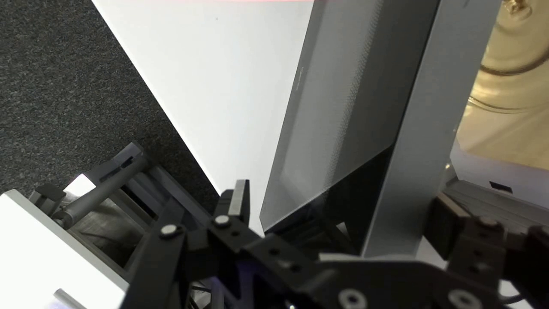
**Depth order question: does pixel (397, 150) come after pixel (526, 146) going away from the camera? (yes/no)**
no

**So how far away from us is pixel (470, 66) in this picture? Answer in a sentence.**
The camera is 12.2 cm from pixel (470, 66).

**i need the depth for pixel (82, 122)
Answer in a sentence.**
It's 120.3 cm away.

**Is pixel (107, 77) or pixel (443, 247) the nearer one? Tell me briefly.**
Pixel (443, 247), I think.

**Pixel (526, 146) and pixel (107, 77): distance? Answer in a sentence.**
It's about 131.3 cm.

